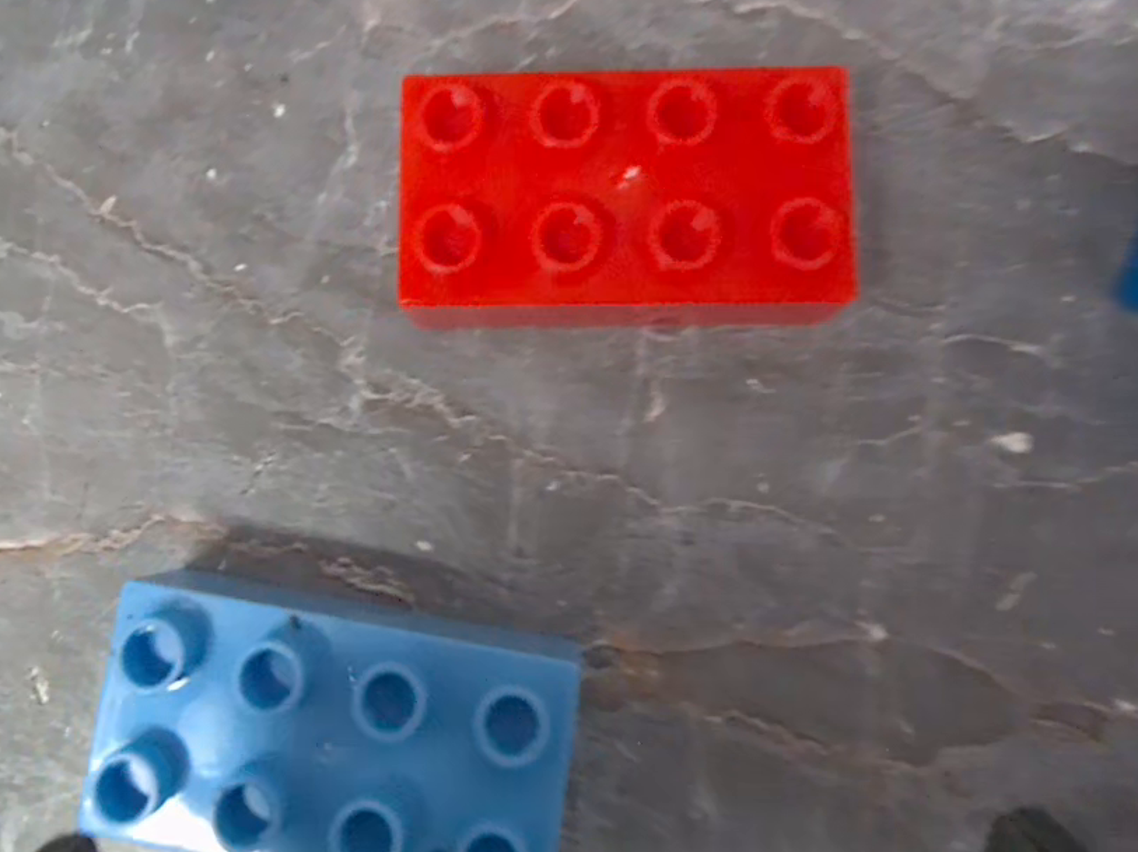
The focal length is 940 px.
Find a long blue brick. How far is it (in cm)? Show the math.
Location: (333, 747)
Opposite edges: (101, 696), (568, 786)
Apparent size = √((568 − 101)² + (786 − 696)²) = 476 px
Physical size ≈ 6.5 cm
Distance = focal length × physical size / apparent size = 940 × 6.5 / 476 = 12.8 cm
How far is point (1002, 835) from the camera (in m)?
0.091
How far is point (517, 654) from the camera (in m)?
0.128
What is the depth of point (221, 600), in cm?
13.1
